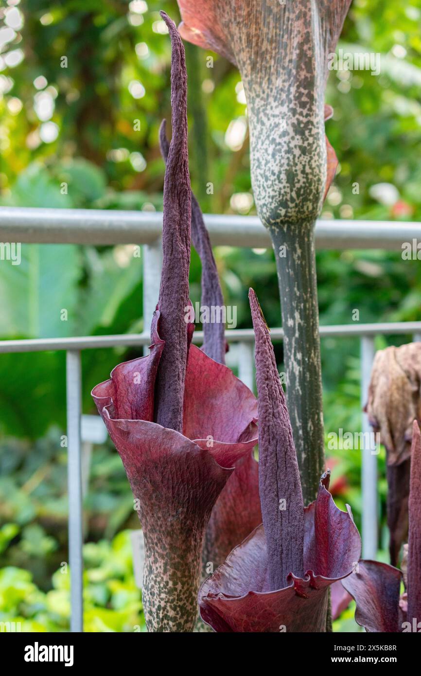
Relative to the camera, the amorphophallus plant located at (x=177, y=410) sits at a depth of 4 feet.
